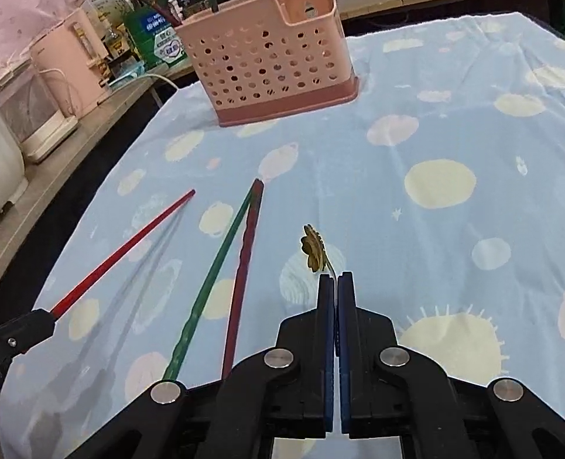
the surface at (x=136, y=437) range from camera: 6.1 centimeters
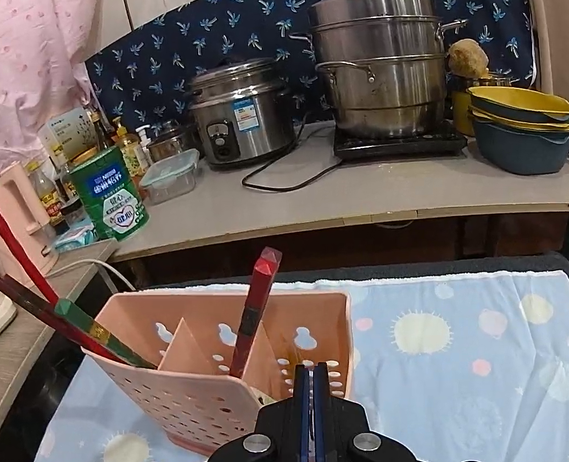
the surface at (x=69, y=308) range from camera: 19.4 centimeters
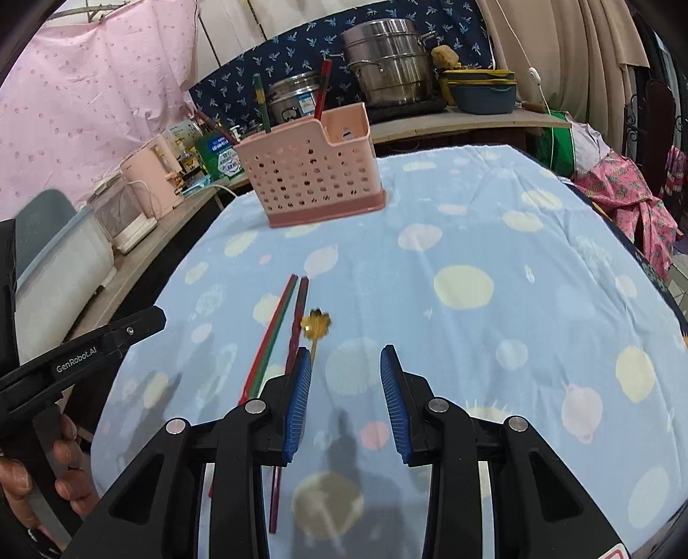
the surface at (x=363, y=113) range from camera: 31.3 centimeters
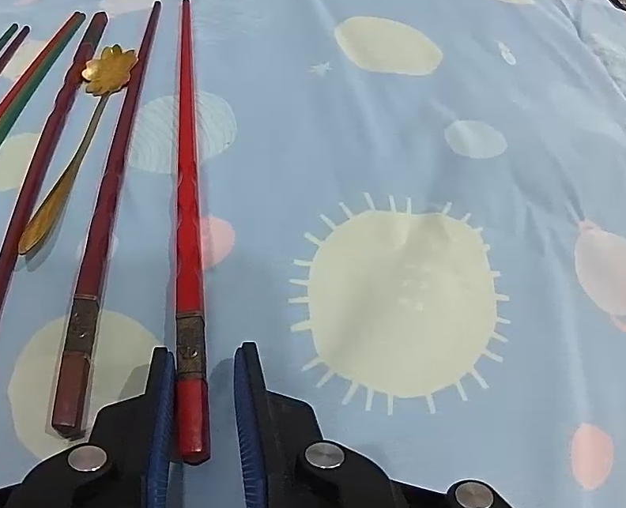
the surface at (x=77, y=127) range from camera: 18.0 centimeters
